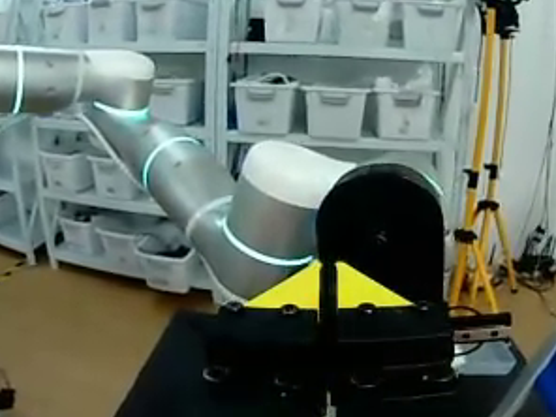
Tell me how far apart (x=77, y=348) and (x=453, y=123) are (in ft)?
7.415

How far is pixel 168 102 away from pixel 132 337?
46.26 inches

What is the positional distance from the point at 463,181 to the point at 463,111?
1.117 feet

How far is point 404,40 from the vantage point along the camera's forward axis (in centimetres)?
162.2

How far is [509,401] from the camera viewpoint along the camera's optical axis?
35.0cm

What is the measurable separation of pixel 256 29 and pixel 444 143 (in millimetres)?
1104

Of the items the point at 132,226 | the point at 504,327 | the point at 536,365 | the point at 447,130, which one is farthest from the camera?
the point at 132,226

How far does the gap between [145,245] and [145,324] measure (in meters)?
0.427

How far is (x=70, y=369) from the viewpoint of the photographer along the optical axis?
5.019 feet

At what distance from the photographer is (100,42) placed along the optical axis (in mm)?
1809

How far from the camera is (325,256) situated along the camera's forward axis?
0.206 meters

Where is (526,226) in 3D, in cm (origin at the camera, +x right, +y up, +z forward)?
(167.8, -19.7, 234.1)

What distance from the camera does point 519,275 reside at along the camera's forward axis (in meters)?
2.283

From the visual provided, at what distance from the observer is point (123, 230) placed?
2178mm

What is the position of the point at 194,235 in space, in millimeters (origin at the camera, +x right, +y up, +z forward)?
(-93, -32, 437)

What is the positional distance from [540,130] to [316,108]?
1583mm

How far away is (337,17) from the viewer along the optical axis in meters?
1.640

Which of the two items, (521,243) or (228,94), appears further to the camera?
(521,243)

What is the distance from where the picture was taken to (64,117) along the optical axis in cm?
201.0

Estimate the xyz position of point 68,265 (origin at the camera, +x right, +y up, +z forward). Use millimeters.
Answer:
(-1392, -442, 2375)

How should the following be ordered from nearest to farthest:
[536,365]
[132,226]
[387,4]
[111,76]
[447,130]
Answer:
[536,365] < [111,76] < [387,4] < [447,130] < [132,226]

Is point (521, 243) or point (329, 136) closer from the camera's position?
point (329, 136)
